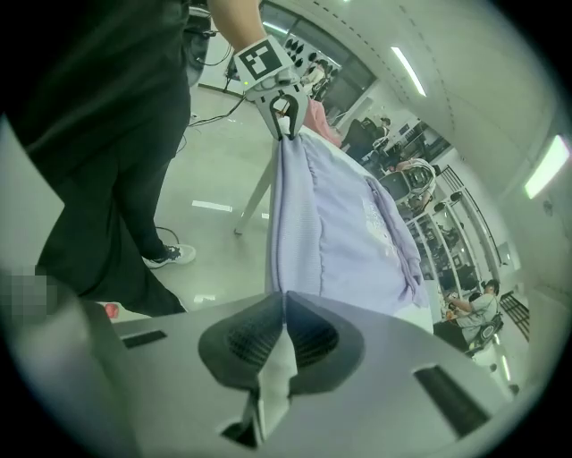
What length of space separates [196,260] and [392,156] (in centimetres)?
642.5

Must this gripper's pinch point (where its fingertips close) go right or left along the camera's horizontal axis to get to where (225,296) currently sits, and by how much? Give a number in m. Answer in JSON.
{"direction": "left", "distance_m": 0.344}

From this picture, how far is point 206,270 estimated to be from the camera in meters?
0.72

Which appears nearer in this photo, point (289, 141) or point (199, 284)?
point (289, 141)

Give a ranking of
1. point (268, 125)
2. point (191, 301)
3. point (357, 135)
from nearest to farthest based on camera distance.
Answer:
point (268, 125)
point (191, 301)
point (357, 135)

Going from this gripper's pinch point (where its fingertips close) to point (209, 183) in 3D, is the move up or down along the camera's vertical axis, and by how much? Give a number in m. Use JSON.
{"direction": "up", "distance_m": 0.417}

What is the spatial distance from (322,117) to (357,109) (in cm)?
265.2

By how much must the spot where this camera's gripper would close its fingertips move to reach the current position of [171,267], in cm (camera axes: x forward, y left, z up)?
(51.9, 65.3, -18.2)

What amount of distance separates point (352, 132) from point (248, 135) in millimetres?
1569

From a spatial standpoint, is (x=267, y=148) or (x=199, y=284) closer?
(x=199, y=284)

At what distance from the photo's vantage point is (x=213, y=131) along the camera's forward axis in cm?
136.5

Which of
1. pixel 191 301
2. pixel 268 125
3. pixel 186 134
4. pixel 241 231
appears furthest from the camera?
pixel 186 134

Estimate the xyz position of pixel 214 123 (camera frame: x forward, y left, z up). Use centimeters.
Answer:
(146.5, 98.4, 143.5)

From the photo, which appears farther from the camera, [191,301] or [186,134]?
[186,134]

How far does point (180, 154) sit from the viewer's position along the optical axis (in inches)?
39.45

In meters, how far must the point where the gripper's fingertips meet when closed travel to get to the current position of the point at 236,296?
0.78

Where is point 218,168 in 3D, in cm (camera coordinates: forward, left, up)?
(112.9, 62.4, 55.1)

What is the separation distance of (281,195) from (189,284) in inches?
31.78

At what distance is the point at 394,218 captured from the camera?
0.28m

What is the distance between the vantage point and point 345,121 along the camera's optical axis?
324.3cm

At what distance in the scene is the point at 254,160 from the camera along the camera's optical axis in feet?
4.66

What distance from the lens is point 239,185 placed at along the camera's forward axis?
114.6 centimetres

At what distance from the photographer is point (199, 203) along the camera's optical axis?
35.16 inches

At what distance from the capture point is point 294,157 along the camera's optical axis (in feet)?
0.79

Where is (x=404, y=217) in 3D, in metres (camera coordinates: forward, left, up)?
(3.441, -3.781, 0.304)

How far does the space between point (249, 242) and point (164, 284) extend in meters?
0.60

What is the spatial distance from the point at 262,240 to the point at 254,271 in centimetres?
24.4
